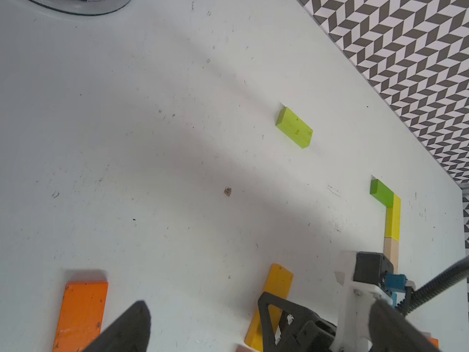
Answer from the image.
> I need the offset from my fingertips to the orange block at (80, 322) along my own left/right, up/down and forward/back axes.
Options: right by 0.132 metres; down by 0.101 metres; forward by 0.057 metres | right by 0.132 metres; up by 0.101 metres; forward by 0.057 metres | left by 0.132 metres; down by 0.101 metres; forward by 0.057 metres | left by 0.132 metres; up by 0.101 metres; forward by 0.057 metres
left by 0.132 metres; down by 0.101 metres; forward by 0.057 metres
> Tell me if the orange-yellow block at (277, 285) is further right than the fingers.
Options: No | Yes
Yes
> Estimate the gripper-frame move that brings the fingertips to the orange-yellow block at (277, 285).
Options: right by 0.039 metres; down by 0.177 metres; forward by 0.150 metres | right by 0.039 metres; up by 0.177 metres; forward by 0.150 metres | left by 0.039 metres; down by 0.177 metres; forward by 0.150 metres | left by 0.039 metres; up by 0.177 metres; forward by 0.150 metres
right by 0.039 metres; down by 0.177 metres; forward by 0.150 metres
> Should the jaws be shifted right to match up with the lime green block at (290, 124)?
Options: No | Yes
Yes
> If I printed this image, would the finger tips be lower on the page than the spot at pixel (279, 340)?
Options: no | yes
no
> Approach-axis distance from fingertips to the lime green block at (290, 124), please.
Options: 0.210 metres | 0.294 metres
0.294 metres
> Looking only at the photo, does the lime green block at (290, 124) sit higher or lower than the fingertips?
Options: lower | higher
higher
